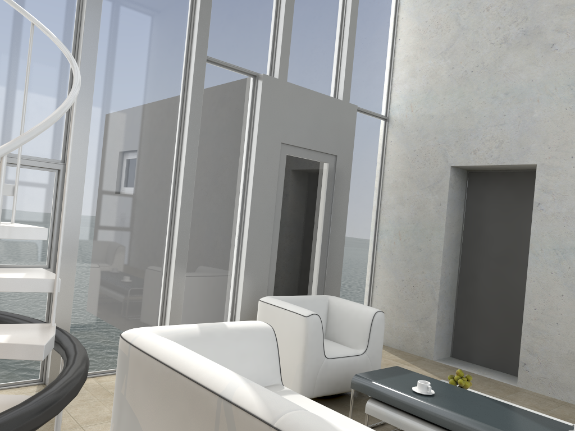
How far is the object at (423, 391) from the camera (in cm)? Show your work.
Edge pixels: (412, 390), (434, 390)
Actual size ≈ 13.1 cm
Apparent size = 434 − 412 = 22 px
Focal length ≈ 500 px
Distance = focal length × actual size / apparent size = 500 × 13.1 / 22 = 297.7 cm
